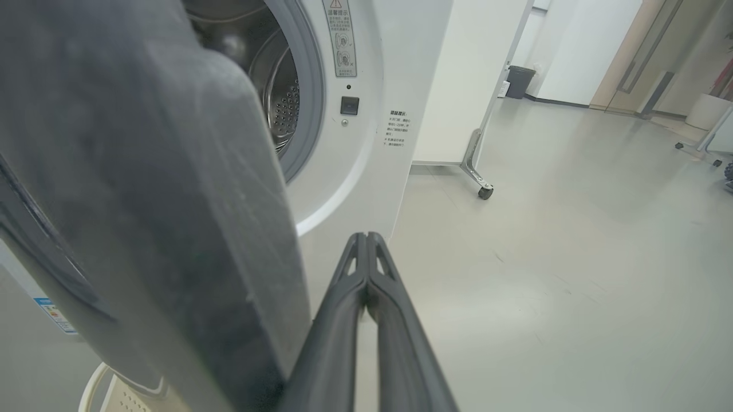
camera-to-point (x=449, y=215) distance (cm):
102
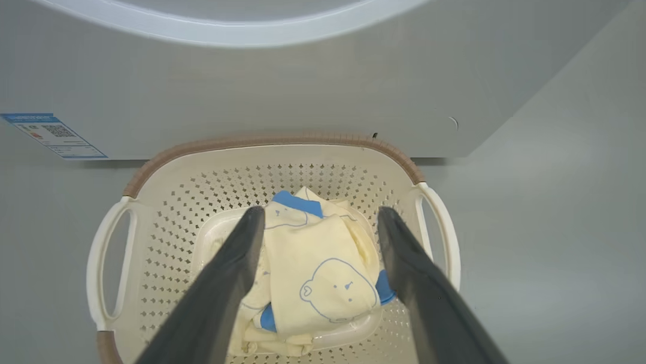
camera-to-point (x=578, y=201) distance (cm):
46
